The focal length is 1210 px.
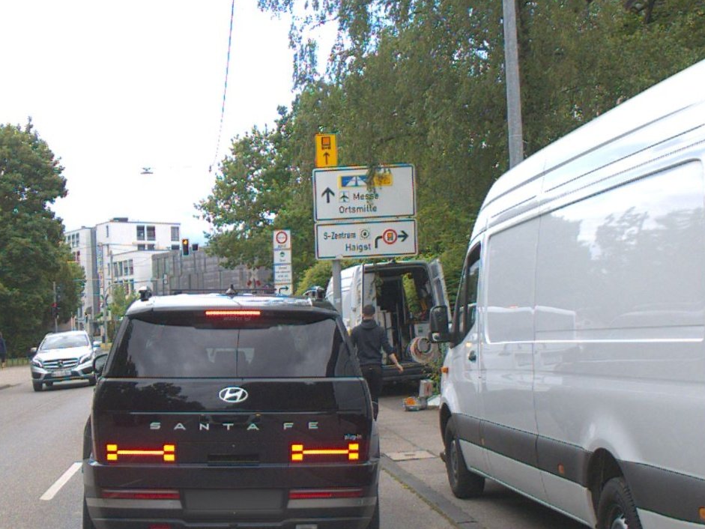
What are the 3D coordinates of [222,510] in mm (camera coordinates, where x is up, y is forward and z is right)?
(-1370, 6989, -755)

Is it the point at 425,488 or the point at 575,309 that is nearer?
the point at 575,309

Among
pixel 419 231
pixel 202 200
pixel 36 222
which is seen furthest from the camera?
pixel 202 200

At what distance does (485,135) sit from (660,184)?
50.4 ft

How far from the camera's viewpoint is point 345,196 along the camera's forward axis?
24.1 meters

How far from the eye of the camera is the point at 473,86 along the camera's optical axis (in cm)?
2052

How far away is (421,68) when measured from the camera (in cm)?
2184

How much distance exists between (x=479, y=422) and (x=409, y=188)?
14554 mm

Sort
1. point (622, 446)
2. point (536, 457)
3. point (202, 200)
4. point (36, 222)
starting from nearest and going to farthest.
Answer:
point (622, 446) → point (536, 457) → point (36, 222) → point (202, 200)

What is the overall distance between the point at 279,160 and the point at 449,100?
40.4 m

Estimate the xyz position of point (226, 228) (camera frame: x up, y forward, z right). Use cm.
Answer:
(183, 6308, -659)

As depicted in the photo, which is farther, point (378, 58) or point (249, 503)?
point (378, 58)

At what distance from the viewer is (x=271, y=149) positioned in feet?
218

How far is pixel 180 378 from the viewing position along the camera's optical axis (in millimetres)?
6892

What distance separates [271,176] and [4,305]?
14.9 metres

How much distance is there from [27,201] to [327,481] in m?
54.6

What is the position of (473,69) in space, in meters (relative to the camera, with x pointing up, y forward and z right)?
(3.56, 23.78, 2.30)

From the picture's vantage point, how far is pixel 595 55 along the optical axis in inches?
784

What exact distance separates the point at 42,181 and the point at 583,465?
55252 mm

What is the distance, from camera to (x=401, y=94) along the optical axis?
865 inches

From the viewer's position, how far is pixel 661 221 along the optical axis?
5.97m

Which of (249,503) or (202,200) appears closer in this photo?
(249,503)

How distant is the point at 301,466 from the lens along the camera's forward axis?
6.93 metres
